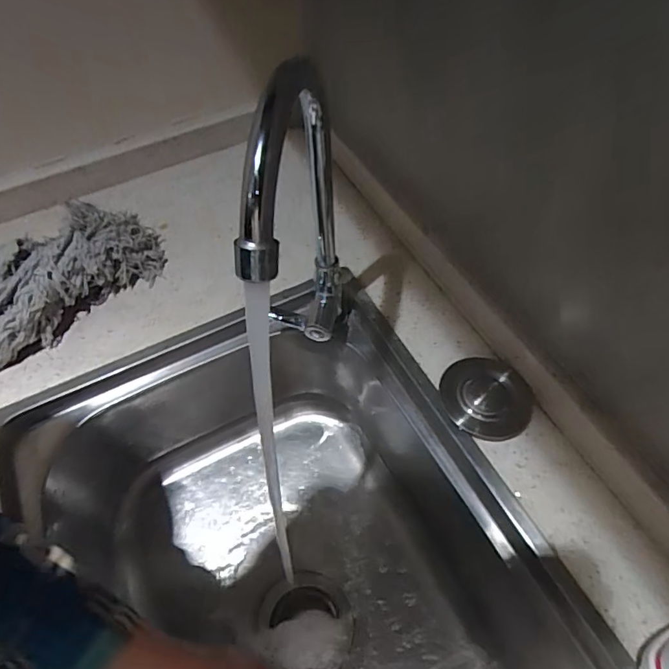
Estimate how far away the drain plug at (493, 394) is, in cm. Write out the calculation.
Edges: (440, 399), (534, 399)
Real size ≈ 9.0 cm
Apparent size = 534 - 440 = 94 px
Focal length ≈ 500 px
Depth = focal length × real size / apparent size = 500 × 9.0 / 94 = 47.9 cm
